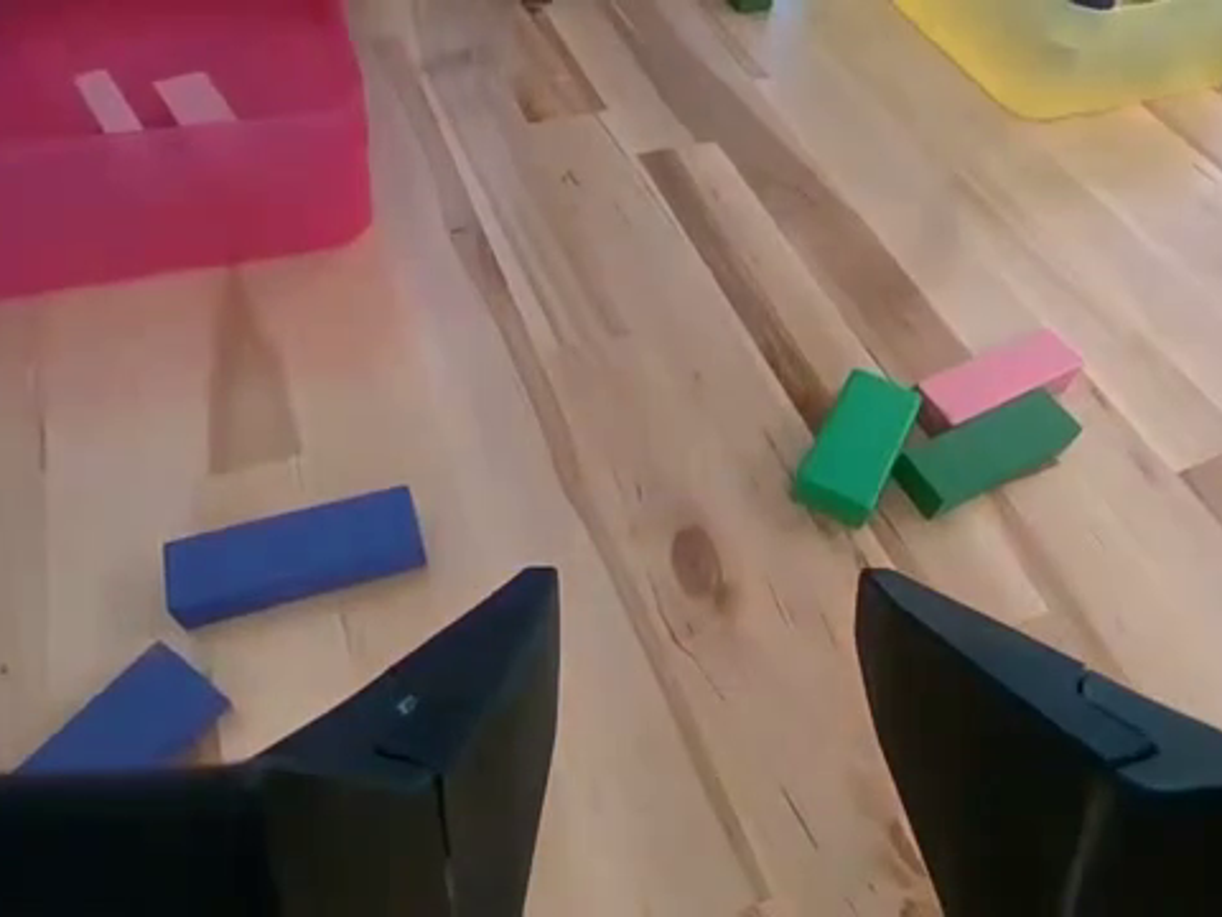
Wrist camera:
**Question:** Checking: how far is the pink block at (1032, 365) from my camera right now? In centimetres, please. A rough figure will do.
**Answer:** It's roughly 33 centimetres from the lens.

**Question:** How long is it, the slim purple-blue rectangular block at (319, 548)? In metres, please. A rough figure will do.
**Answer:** 0.07 metres or so.

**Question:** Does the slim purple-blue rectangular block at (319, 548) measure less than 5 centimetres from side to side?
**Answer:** yes

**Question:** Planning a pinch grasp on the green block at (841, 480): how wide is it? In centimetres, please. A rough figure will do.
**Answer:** Close to 3 centimetres.

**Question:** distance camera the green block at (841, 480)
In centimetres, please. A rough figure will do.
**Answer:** Somewhere near 29 centimetres.

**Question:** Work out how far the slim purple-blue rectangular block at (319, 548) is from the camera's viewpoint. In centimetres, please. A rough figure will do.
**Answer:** About 26 centimetres from the camera.

